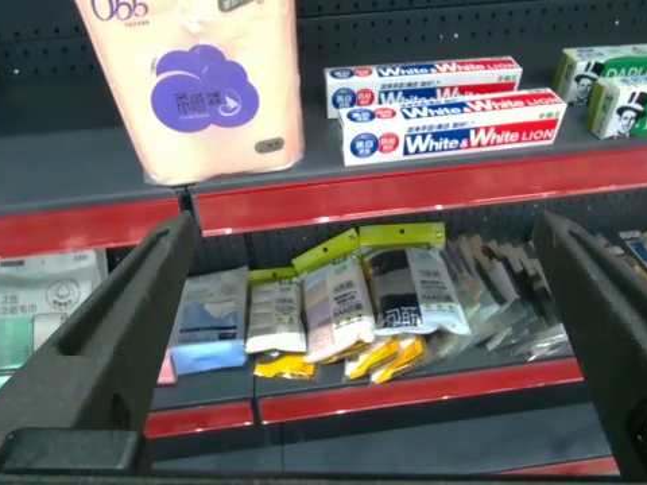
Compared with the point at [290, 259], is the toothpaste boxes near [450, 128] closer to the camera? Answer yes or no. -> Yes.
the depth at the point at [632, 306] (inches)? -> 3.5 in.
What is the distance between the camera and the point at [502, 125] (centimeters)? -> 41.6 cm.
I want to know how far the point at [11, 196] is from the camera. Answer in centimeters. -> 41.5 cm.
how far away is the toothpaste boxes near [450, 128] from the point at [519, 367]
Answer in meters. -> 0.467 m.
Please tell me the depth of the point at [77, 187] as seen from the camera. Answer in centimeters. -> 41.8 cm.
